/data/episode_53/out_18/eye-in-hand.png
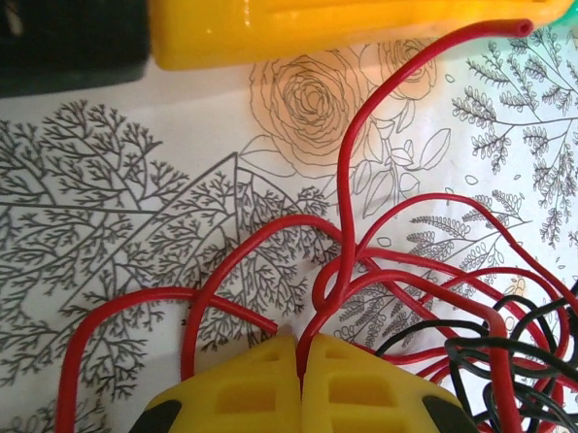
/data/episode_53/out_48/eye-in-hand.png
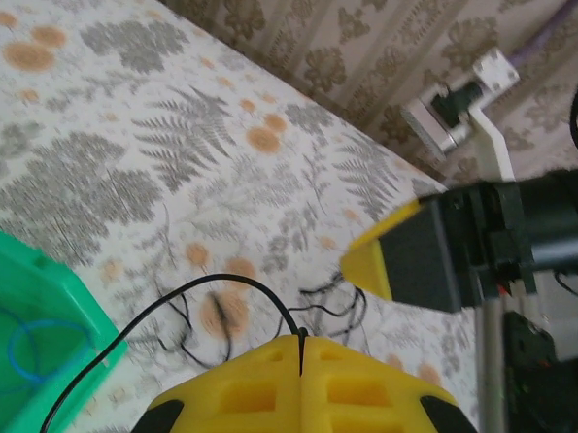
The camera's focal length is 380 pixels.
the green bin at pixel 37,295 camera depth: 20.0 cm.
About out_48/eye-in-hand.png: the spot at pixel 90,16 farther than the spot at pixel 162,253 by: 12.3 cm.
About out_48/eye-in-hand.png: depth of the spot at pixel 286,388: 6.7 cm.
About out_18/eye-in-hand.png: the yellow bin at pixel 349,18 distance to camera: 6.8 cm.
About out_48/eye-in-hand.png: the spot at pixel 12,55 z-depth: 35.0 cm.
